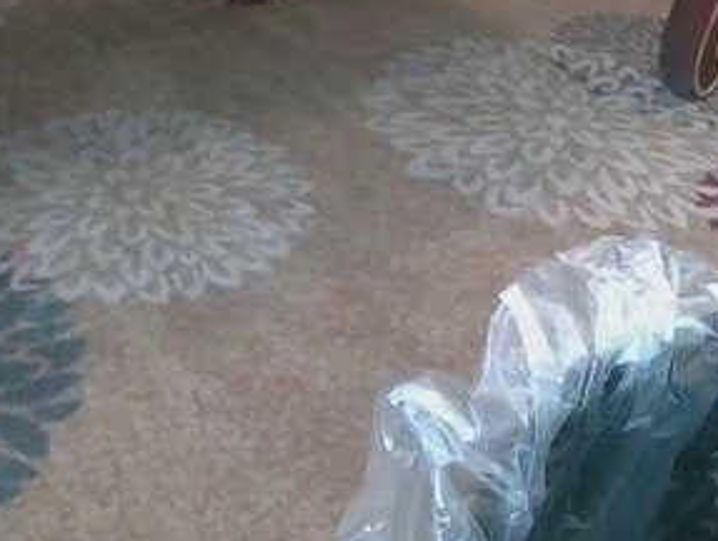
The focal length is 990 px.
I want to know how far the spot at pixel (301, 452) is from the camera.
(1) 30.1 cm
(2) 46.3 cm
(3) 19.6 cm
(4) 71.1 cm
(4) 71.1 cm

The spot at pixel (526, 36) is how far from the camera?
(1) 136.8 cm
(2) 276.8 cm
(1) 136.8 cm

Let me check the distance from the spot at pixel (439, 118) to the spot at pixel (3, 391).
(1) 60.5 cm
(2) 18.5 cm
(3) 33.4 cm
(1) 60.5 cm

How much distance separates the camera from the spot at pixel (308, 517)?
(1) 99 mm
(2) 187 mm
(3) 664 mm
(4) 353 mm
(3) 664 mm

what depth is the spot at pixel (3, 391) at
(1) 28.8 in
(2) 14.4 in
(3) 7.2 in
(1) 28.8 in

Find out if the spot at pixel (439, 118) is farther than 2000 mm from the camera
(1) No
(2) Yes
(1) No

